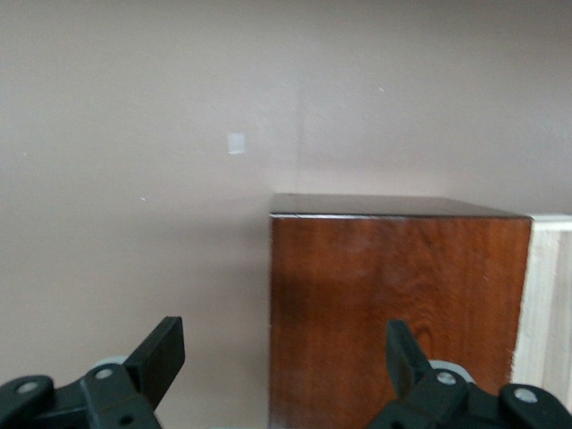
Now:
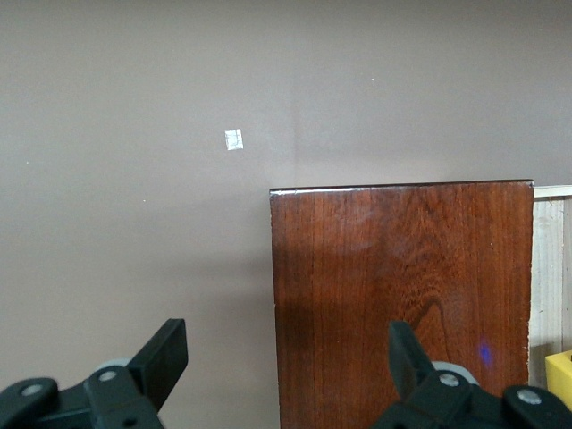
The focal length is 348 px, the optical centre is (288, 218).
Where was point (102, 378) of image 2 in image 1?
on the gripper
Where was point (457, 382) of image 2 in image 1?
on the gripper
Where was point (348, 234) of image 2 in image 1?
[346, 262]
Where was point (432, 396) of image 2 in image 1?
on the gripper
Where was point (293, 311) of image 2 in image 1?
[287, 332]
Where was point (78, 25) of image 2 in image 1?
[80, 13]
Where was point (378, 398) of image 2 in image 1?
[364, 417]
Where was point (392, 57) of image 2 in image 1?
[403, 68]
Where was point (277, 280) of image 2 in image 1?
[273, 302]
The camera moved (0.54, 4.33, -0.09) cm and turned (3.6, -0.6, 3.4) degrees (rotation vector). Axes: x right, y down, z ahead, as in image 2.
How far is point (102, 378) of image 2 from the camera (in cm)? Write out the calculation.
Same point in image 1: it moves with the camera, so can't triangulate
Depth by eye ≈ 10.8 cm
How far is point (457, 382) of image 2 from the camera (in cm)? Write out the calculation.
Same point in image 1: it moves with the camera, so can't triangulate
Depth by eye ≈ 10.2 cm
